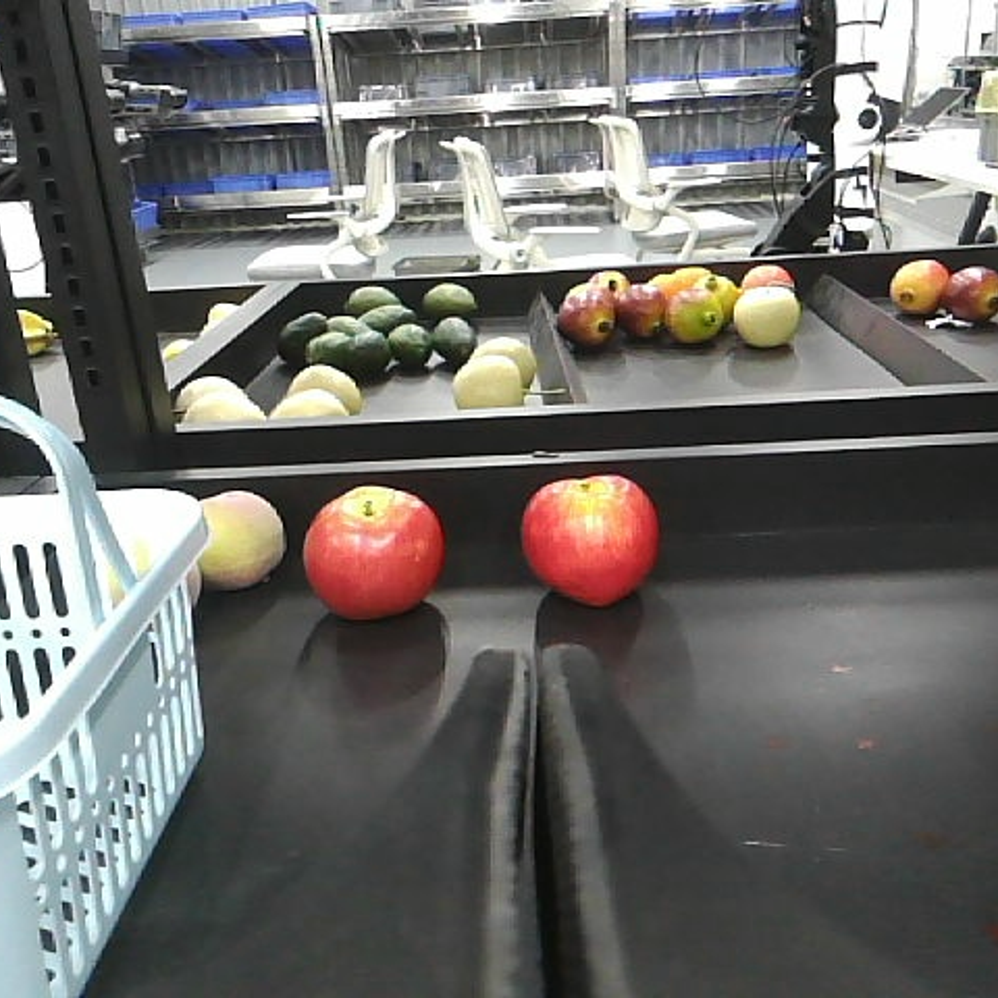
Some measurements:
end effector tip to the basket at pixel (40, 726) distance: 30.8 cm
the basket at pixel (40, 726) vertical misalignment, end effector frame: down by 14.6 cm
